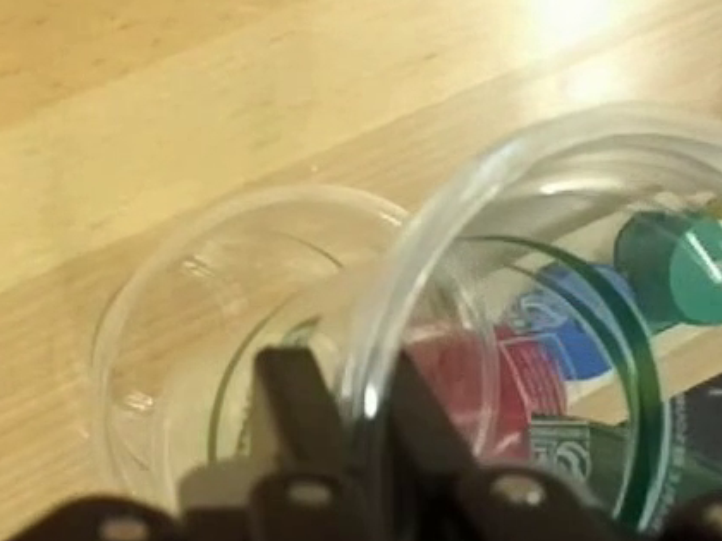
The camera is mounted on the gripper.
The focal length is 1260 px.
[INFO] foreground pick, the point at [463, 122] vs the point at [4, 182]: the point at [4, 182]
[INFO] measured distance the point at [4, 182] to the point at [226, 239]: 0.067 m
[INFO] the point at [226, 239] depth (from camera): 0.374 m
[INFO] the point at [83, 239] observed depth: 0.357 m
